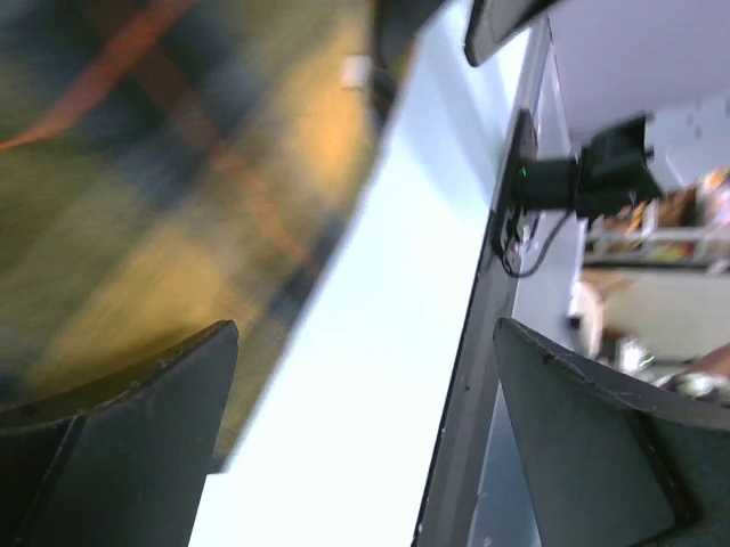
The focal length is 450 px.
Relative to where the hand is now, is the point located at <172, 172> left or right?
left
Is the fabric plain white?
No, it has a plaid pattern in yellow, green, dark blue and orange.
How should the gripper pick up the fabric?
Pinch an edge and lift gently.
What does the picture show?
A tilted close-up shows dark gripper fingers near a blurry plaid cloth on a white surface, with a black device mounted at the surface's edge and a cluttered background.
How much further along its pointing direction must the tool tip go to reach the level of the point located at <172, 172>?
1.2 inches
